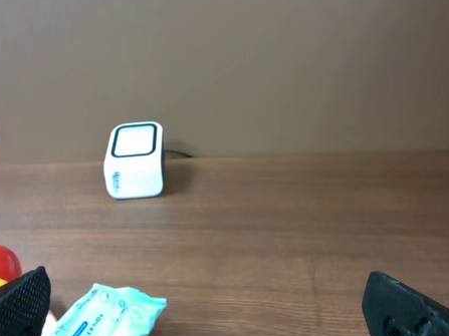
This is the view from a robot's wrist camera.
Give the along-axis distance from the fingertip plane to the white barcode scanner located at (133,164). I need it in mm. Answer in a sentence. Along the gripper's pointing direction, the white barcode scanner located at (133,164) lies ahead of the fingertips by 384 mm.
The white barcode scanner located at (133,164) - right of the hand or not? nope
